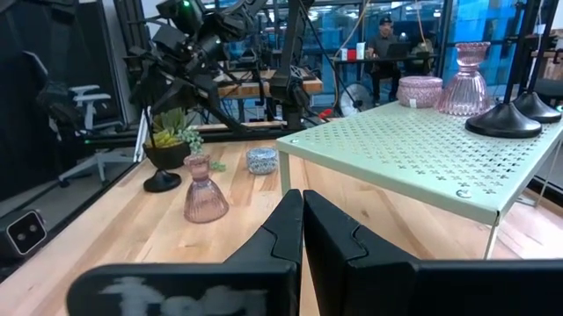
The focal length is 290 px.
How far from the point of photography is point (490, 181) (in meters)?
0.20

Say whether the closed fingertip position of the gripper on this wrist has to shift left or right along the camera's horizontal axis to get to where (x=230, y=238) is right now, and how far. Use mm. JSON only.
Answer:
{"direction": "left", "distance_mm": 79}

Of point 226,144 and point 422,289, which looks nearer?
point 422,289

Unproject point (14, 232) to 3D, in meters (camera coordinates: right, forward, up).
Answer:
(-0.331, 0.355, -0.092)

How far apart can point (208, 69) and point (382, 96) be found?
10.947 feet

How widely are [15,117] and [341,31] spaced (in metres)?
3.52

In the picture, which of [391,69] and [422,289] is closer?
[422,289]

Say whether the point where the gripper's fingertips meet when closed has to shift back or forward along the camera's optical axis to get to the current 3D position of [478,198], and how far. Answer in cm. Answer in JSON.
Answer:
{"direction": "forward", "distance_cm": 7.6}

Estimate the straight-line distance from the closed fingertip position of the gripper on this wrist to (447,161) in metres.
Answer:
0.19

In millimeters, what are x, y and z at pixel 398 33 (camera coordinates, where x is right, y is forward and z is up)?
(1454, 3554, 1553)

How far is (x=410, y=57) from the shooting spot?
11.118 ft

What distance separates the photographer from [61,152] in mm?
2922

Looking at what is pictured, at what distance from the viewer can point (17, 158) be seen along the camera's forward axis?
2.63 m

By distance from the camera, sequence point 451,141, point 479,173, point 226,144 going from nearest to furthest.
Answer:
point 479,173, point 451,141, point 226,144

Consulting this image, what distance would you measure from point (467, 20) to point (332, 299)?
15.249 ft

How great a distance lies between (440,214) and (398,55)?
340.7 cm

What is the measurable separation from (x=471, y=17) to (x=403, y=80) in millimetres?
4221

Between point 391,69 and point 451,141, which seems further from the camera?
point 391,69

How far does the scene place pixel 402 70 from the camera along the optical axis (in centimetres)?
350.4

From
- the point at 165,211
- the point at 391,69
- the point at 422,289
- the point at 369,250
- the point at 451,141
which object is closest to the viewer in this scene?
the point at 422,289

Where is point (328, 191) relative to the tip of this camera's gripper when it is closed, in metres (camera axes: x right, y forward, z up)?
(0.069, 0.377, -0.038)

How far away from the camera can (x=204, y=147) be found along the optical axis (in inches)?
28.76

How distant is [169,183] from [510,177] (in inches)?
19.67

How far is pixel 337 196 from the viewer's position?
1.550 ft

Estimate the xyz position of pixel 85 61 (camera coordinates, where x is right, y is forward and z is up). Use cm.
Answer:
(-211.7, 309.1, 106.0)

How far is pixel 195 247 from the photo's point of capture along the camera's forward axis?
0.37 m

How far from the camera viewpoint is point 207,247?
37.4 centimetres
